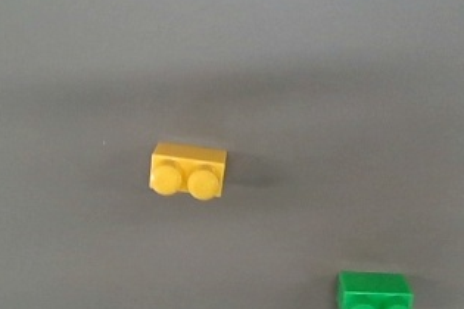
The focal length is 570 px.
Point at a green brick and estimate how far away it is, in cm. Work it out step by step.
Position in the image: (370, 297)
Edge pixels: (337, 299), (412, 302)
Size in pixels = √((412 − 337)² + (302 − 299)²) = 75 px
True size ≈ 6.8 cm
Distance = focal length × true size ÷ size in pixels = 570 × 6.8 ÷ 75 = 51.7 cm
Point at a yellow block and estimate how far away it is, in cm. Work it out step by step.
Position in the image: (190, 169)
Edge pixels: (150, 167), (222, 175)
Size in pixels = √((222 − 150)² + (175 − 167)²) = 72 px
True size ≈ 6.1 cm
Distance = focal length × true size ÷ size in pixels = 570 × 6.1 ÷ 72 = 48.3 cm
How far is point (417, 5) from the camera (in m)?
0.476
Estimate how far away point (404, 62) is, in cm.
49.1
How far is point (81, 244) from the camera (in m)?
0.551
